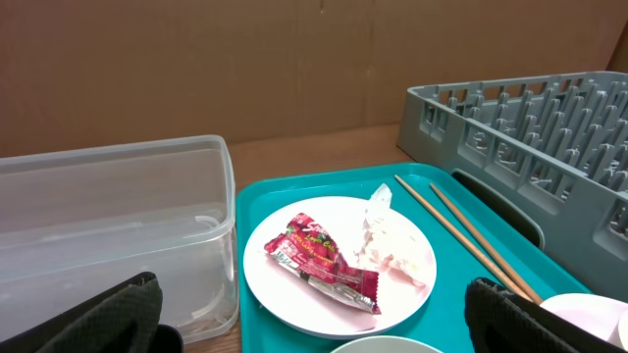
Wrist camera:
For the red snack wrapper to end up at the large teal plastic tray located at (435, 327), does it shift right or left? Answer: right
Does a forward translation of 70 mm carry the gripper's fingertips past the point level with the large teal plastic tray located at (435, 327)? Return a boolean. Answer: false
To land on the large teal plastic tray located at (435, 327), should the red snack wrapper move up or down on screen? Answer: down
